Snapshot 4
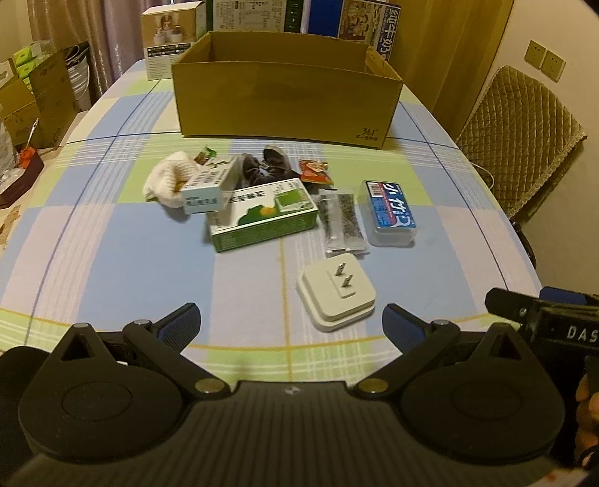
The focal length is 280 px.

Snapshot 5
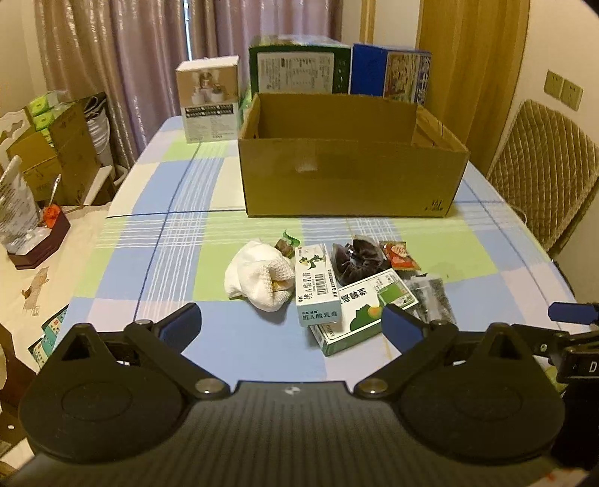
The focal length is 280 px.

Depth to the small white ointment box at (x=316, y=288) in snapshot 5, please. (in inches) About 10.1 inches from the camera.
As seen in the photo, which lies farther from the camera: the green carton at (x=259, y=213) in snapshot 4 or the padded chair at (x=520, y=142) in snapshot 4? Probably the padded chair.
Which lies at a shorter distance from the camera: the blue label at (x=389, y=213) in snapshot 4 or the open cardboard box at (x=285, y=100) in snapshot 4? The blue label is closer to the camera.
